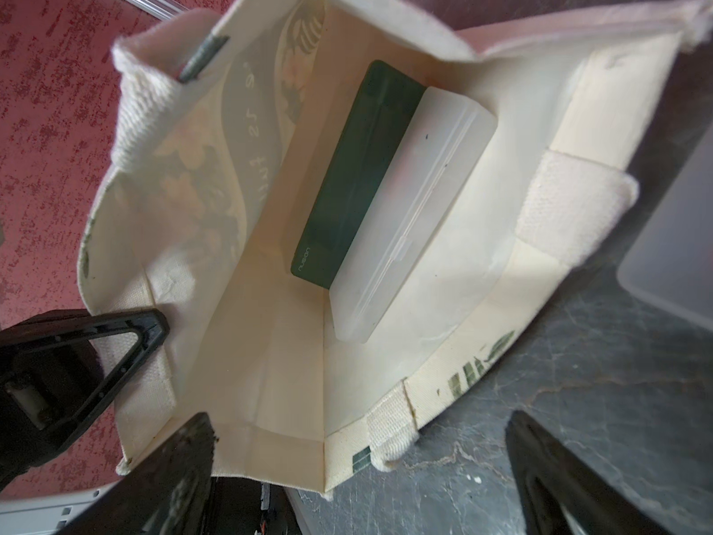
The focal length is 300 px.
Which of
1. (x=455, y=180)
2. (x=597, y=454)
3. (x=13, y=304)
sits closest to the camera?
(x=597, y=454)

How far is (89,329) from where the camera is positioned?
161mm

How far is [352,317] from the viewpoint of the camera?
0.269 meters

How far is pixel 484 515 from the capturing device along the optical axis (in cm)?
15.6

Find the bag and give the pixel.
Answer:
(255,370)

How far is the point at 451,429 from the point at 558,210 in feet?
0.435

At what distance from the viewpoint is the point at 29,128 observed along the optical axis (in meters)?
0.548

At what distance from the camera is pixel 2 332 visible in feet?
0.501

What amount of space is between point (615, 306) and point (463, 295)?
0.075m

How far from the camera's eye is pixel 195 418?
115 millimetres

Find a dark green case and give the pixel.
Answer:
(358, 170)

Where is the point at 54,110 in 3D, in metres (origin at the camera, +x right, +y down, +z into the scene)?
(-0.583, -0.281, 0.566)

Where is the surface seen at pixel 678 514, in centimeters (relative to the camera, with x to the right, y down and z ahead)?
(10.7, 7.6, 10.1)

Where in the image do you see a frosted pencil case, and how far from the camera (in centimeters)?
(414, 209), 22.0 centimeters

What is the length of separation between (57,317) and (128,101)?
14.1 centimetres

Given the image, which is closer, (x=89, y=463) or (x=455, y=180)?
(x=455, y=180)

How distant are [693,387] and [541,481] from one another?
2.84 inches

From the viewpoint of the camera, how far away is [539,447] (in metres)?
0.081

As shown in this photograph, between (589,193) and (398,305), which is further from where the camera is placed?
(398,305)

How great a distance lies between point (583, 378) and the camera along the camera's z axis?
133 millimetres
